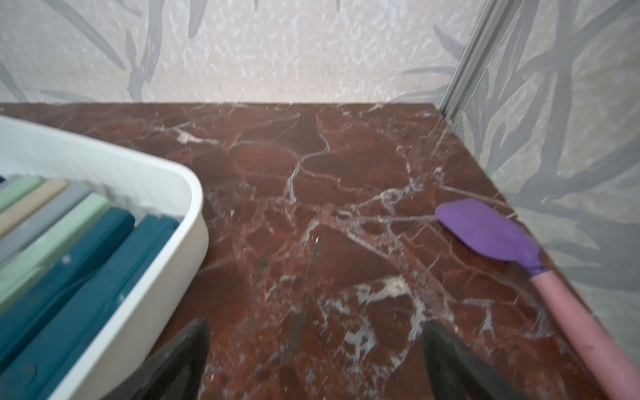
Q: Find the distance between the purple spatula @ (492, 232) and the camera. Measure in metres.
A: 0.234 metres.
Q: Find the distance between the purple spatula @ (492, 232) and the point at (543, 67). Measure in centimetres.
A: 23.3 centimetres.
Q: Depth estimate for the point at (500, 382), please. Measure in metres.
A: 0.062 metres.
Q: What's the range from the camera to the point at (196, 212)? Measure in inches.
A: 6.7 inches.
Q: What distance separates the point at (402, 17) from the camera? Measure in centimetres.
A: 36.1 centimetres.
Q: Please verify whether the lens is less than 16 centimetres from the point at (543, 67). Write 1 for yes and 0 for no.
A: 0
